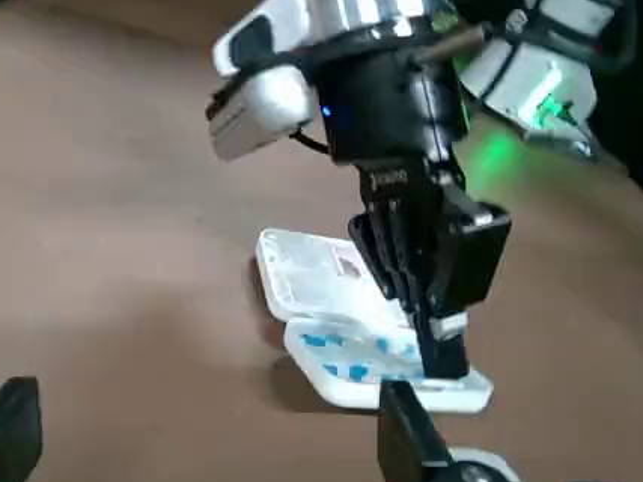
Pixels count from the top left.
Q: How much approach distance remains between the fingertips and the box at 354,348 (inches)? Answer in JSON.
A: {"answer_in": 7.7}
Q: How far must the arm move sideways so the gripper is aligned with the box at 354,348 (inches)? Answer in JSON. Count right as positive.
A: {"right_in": 2.9}
